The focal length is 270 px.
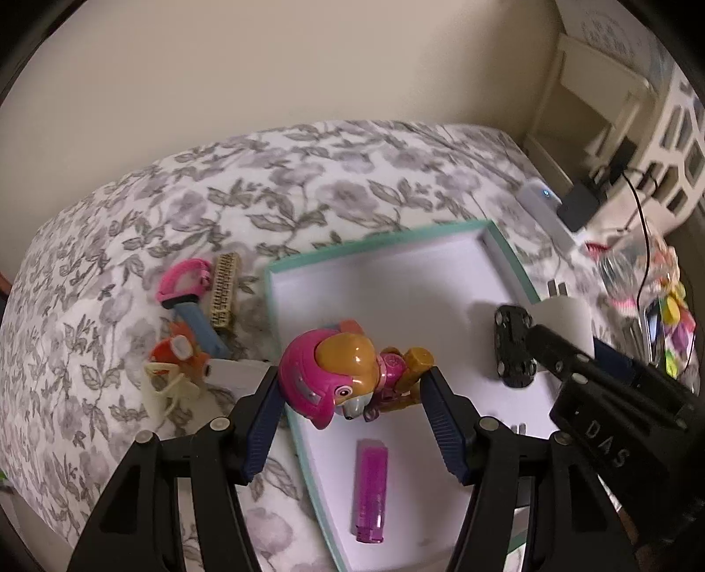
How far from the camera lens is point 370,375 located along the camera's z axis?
0.099 m

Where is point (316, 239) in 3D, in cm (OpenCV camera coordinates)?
(-3.6, -6.4, 26.9)

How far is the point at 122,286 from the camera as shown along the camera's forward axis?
9.76 inches

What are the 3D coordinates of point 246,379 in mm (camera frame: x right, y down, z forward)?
(-70, 52, 167)

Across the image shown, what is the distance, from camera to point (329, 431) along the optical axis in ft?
0.612

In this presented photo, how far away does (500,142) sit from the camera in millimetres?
377

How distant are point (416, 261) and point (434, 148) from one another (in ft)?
0.745

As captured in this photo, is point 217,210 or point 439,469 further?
point 217,210

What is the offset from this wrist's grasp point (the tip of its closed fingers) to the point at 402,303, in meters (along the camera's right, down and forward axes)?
(0.045, -0.034, 0.103)

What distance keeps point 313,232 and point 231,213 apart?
0.361ft

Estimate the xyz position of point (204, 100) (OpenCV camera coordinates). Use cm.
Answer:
(-24.7, -34.1, 31.0)

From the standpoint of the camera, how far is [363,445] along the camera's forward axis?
0.181 m

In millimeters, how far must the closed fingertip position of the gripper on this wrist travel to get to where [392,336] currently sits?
96

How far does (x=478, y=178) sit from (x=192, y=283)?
1.258 ft

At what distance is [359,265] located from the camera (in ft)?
0.823

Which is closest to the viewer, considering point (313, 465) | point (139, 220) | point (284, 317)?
point (313, 465)

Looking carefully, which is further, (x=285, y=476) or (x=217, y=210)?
(x=217, y=210)

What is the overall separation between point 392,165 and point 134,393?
40.7 centimetres

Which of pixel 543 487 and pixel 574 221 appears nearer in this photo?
pixel 543 487

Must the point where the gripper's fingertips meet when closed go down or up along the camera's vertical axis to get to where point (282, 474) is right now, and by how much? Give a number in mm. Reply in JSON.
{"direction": "down", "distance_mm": 98}

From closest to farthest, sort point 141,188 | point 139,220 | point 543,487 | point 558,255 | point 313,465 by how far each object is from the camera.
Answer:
point 543,487
point 313,465
point 558,255
point 139,220
point 141,188

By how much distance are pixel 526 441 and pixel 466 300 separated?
7.25 inches

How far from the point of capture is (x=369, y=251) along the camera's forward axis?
24.2 cm

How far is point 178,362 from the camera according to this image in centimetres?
17.9

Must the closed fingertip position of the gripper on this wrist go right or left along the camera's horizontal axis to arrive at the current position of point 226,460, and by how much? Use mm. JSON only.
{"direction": "left", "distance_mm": 34}

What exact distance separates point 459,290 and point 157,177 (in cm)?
49.4

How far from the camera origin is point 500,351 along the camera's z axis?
0.632 ft
